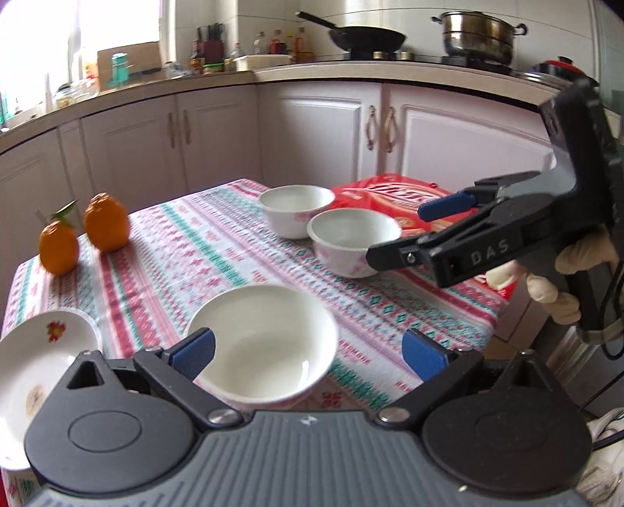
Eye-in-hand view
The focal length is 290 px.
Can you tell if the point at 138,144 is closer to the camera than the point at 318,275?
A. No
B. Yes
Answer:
A
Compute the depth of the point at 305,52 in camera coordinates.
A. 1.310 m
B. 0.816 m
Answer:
A
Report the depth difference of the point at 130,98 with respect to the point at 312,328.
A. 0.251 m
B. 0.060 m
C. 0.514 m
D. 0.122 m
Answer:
C
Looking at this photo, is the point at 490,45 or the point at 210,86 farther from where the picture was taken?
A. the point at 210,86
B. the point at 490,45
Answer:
A
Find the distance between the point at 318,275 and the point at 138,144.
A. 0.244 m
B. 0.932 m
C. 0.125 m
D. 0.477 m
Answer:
B
